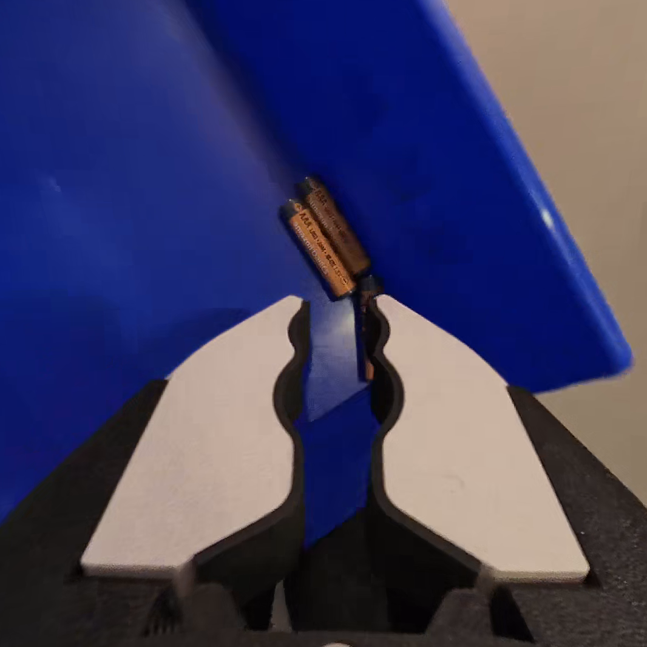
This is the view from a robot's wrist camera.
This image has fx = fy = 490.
Depth-wise, of the spot at (392,379) and the spot at (579,206), the nearer is the spot at (392,379).
The camera is separated from the spot at (250,194) by 19.6 cm.
Measured from the camera, the blue bin at pixel (201,2) is 19.3 cm away.
The spot at (156,218) is at a depth of 19.1 cm.
The vector from the spot at (281,479) to the blue bin at pixel (201,2) has a length of 19.3 cm.
